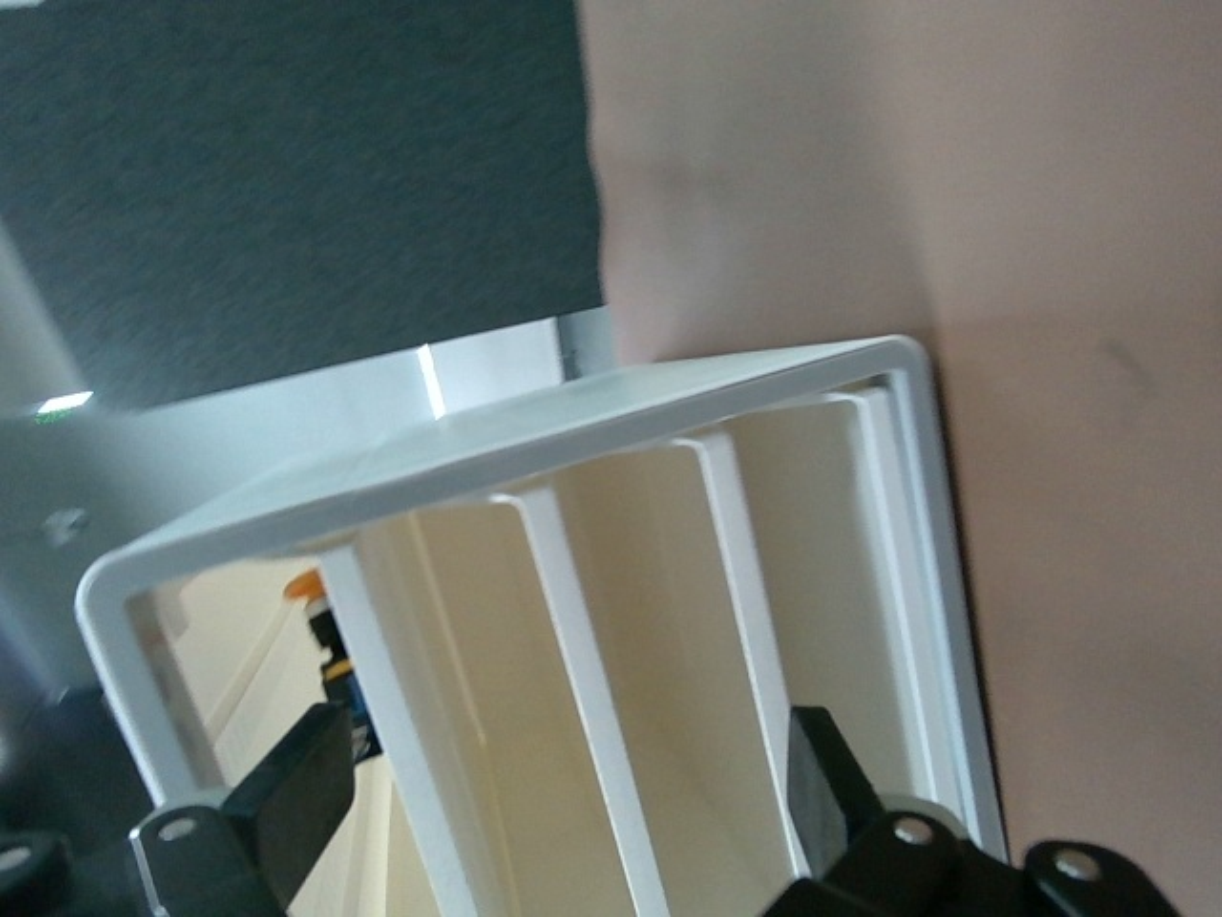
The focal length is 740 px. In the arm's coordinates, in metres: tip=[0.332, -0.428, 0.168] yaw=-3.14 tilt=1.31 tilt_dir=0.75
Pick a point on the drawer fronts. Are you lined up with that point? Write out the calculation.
Drawer fronts: pixel (575, 631)
Where the gripper would land if it went straight down: (1162, 523)
Gap right in the image ≈ -0.065 m
Gap up in the image ≈ -0.063 m
Image right, in the arm's axes = (cos(yaw), sin(yaw)) = (cos(-3.14), sin(-3.14)) = (-1.000, -0.002)
Image up, in the arm's axes = (-sin(yaw), cos(yaw)) = (0.002, -1.000)
Move = gap right × image right + gap up × image up = -0.065 × (-1.000, -0.002) + (-0.063) × (0.002, -1.000) = (0.065, 0.063) m
Target = tip + move = (0.332, -0.428) + (0.065, 0.063) = (0.397, -0.365) m
Length of the move = √(0.065² + 0.063²) = 0.091 m
Lined up (within 0.02 m)? 0.091 ≥ 0.02, so no
